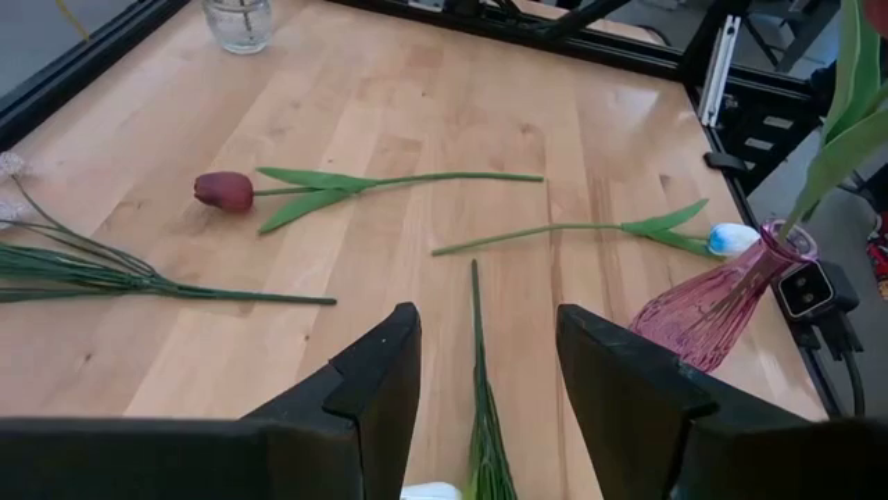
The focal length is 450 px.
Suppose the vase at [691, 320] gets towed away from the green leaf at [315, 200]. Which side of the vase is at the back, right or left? left
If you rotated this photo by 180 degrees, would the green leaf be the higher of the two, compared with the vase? no
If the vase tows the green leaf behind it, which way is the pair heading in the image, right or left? right
